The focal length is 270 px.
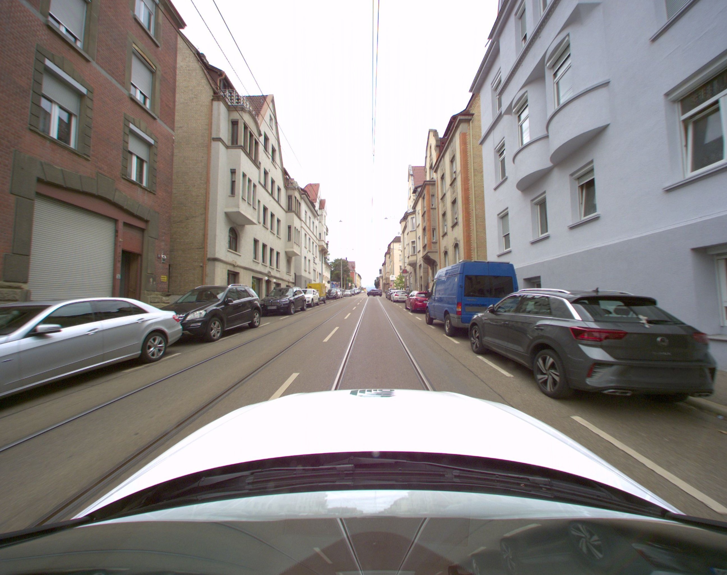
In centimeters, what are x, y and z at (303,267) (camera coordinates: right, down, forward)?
(-860, -237, 3586)

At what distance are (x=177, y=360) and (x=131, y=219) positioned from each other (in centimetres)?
765

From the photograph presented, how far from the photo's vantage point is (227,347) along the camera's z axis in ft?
24.0

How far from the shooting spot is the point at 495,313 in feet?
18.7

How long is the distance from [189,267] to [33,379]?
43.3ft

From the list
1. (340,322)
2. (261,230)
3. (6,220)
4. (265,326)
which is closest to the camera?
(6,220)

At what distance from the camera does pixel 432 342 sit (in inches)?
302

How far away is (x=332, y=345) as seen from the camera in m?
7.30

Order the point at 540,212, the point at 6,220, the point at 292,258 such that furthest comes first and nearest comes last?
the point at 292,258 → the point at 540,212 → the point at 6,220

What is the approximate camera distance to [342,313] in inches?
661

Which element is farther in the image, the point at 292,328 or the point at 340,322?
the point at 340,322

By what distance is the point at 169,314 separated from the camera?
655 centimetres

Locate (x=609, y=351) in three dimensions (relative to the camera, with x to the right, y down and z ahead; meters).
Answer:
(2.95, 0.79, 3.33)

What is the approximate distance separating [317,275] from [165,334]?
38.8 m

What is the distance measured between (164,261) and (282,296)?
606 centimetres

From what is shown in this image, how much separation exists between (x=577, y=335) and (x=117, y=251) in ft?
43.7

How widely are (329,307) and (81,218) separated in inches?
607

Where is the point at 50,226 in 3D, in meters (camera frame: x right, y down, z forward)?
(-9.09, -1.67, 7.76)

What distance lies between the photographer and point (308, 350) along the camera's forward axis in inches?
267

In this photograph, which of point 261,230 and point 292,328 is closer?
point 292,328

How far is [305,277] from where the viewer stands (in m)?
36.6

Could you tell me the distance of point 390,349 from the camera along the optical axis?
685cm

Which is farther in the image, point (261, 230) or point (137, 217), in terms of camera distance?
point (261, 230)
